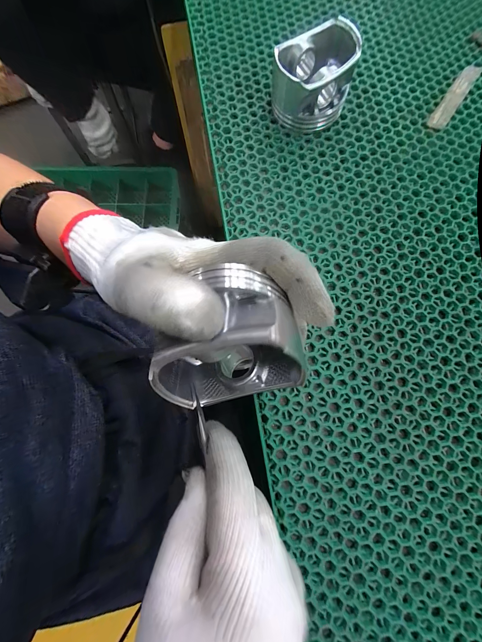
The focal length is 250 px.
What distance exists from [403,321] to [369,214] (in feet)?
0.362

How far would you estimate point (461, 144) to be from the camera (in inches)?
10.36

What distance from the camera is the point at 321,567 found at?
183 mm

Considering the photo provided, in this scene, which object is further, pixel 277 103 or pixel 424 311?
pixel 277 103

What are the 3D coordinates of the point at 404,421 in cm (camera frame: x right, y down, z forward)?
(13.8, 8.6, 20.8)

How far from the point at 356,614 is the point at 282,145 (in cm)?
41.3

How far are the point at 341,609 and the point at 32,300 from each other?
1.045 ft

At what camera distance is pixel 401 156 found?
26.0cm

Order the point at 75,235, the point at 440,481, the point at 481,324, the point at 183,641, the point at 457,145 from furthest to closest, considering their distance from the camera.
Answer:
the point at 457,145
the point at 481,324
the point at 440,481
the point at 75,235
the point at 183,641

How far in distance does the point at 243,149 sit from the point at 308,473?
0.314 meters

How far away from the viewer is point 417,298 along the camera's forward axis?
9.05 inches

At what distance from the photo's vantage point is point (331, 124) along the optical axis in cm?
26.6

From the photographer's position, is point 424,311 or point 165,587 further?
point 424,311

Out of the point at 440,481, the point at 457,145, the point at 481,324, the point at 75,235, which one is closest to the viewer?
the point at 75,235

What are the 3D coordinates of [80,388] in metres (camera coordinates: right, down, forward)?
(-0.140, 0.060, 0.215)

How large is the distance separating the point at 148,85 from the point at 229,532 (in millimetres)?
1060

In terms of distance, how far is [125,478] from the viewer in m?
0.251

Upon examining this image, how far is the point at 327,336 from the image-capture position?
225 millimetres

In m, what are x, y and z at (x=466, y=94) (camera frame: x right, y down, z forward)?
(0.242, -0.242, 0.274)

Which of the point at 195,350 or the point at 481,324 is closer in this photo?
the point at 195,350

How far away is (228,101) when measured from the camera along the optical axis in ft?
0.903

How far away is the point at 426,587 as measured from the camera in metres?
0.180

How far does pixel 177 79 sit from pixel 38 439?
835 millimetres
